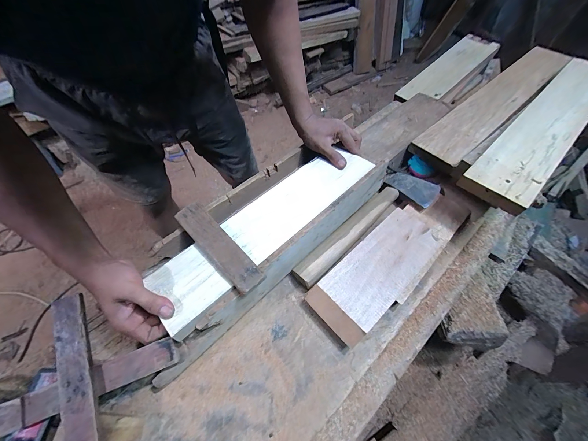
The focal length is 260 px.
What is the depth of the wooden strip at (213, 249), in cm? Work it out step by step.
Endpoints: (183, 208), (254, 287)
True size ≈ 16.3 cm
Size in pixels = √((254 − 183)² + (287 − 208)²) = 106 px
Distance = focal length × true size / size in pixels = 260 × 16.3 / 106 = 40.0 cm
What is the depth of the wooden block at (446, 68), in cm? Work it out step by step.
Endpoints: (401, 101), (480, 38)
True size ≈ 29.9 cm
Size in pixels = √((480 − 401)² + (101 − 38)²) = 101 px
Distance = focal length × true size / size in pixels = 260 × 29.9 / 101 = 77.0 cm
